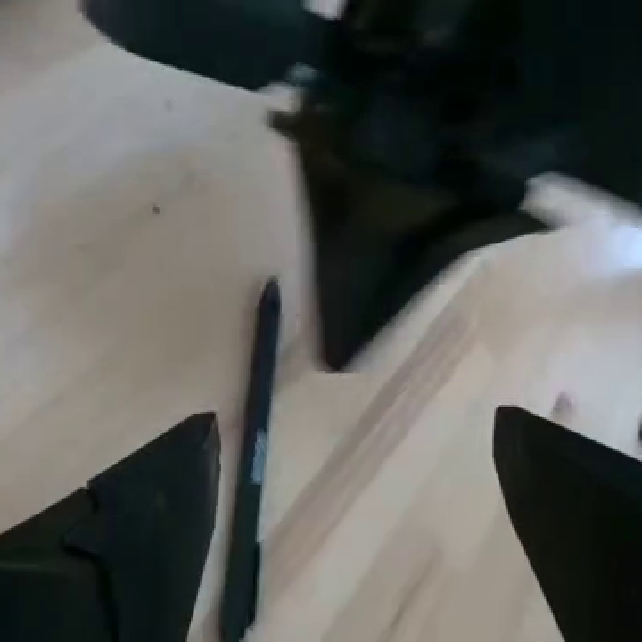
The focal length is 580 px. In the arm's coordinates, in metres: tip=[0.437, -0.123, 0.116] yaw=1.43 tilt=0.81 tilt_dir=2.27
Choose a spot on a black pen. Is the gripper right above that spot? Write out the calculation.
Black pen: at (238, 605)
Spot straight below the gripper: (136, 441)
Offset right in the image ≈ 0.040 m
Offset up in the image ≈ -0.059 m
Image right, in the arm's axes = (cos(yaw), sin(yaw)) = (cos(1.43), sin(1.43)) = (0.140, 0.990)
Image up, in the arm's axes = (-sin(yaw), cos(yaw)) = (-0.990, 0.140)
Move = offset right · image right + offset up · image up = 0.040 · (0.140, 0.990) + (-0.059) · (-0.990, 0.140) = (0.064, 0.031) m
Target = tip + move = (0.437, -0.123) + (0.064, 0.031) = (0.501, -0.092) m
Length of the move = √(0.064² + 0.031²) = 0.071 m
Lined up (within 0.02 m)? 0.071 ≥ 0.02, so no
